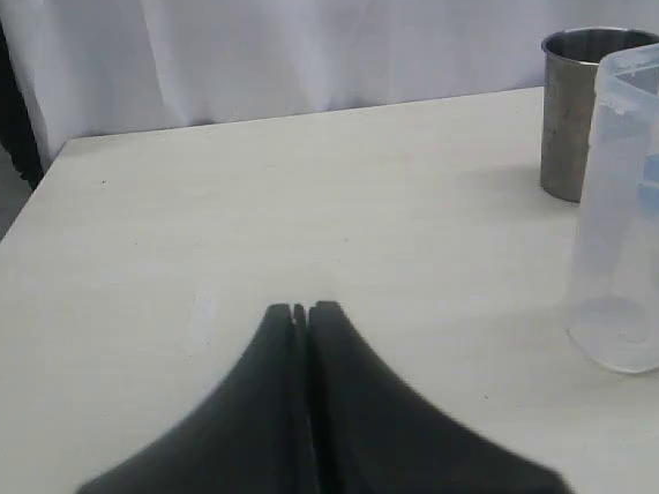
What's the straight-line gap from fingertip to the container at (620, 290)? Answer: 10.0 in.
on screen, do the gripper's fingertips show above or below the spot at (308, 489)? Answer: Above.
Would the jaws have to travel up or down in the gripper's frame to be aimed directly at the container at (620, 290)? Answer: Down.
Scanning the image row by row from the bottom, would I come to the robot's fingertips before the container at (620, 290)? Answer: Yes.
